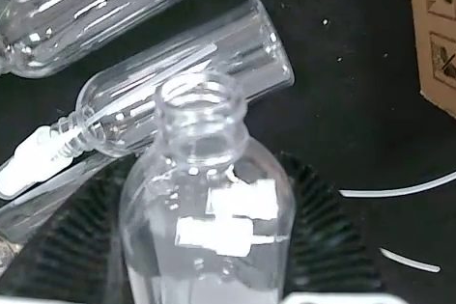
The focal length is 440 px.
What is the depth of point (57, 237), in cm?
9.7
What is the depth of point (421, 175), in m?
0.247
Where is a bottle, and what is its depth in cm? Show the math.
Location: (208, 207)
Edge pixels: (120, 210), (294, 210)
Span in pixels = 294 - 120 = 174 px
Real span: about 4.4 cm
Depth = focal length * real span / span in pixels = 440 * 4.4 / 174 = 11.1 cm
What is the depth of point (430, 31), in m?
0.202
